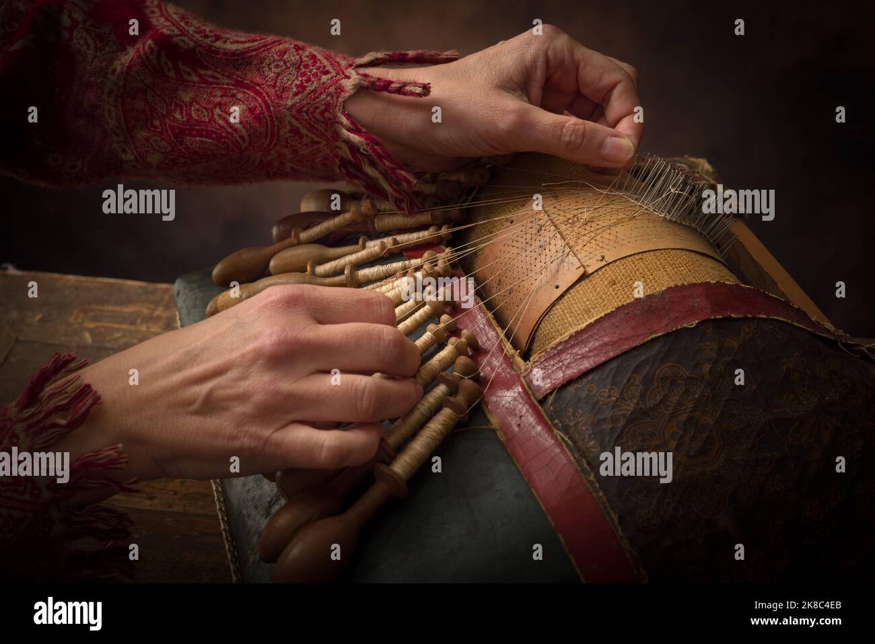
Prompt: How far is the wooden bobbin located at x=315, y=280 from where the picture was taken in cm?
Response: 44.2

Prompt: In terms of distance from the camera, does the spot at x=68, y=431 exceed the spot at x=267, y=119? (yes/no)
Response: no

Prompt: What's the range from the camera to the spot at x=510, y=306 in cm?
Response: 40.4

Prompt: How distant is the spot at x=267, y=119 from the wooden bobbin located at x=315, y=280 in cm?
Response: 7.5

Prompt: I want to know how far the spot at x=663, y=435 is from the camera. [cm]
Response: 34.8

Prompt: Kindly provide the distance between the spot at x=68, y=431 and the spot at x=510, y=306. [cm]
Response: 17.1

